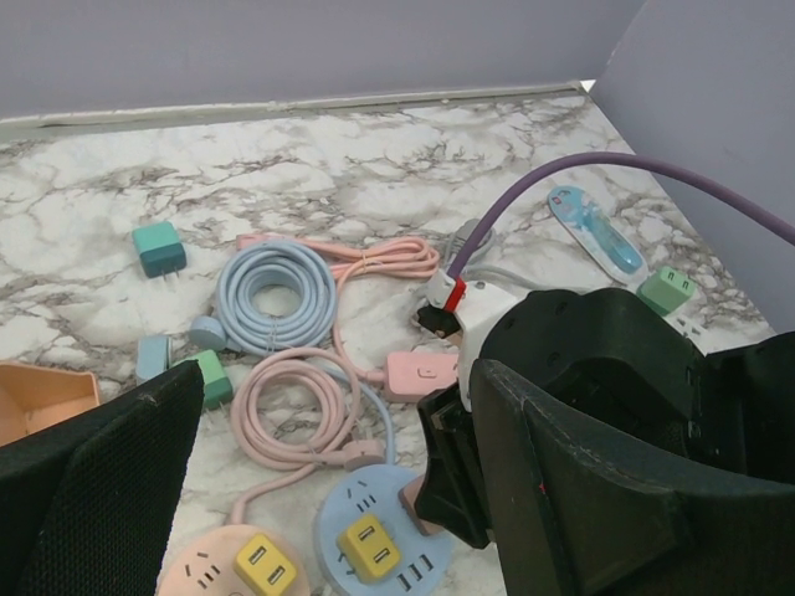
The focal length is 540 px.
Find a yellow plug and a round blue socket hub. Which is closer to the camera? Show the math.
Yellow plug: at (367, 545), depth: about 37.6 cm
Round blue socket hub: at (363, 496), depth: about 43.8 cm
Compare the depths: 37.6 < 43.8
Closer to the camera: yellow plug
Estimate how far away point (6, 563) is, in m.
0.066
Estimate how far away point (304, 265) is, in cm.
52.0
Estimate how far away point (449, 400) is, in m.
0.325
